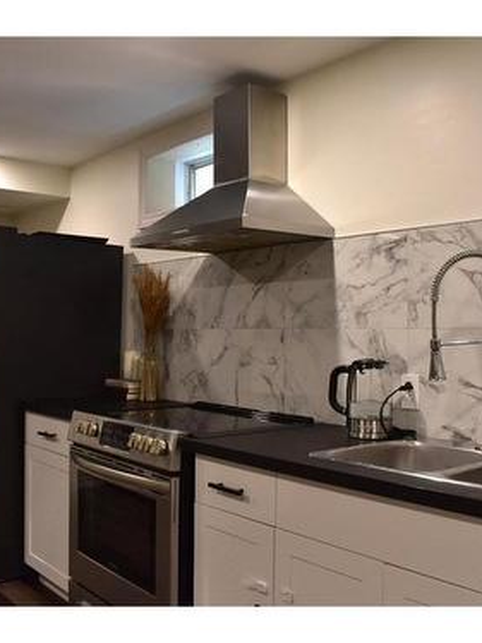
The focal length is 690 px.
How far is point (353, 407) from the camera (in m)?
2.393
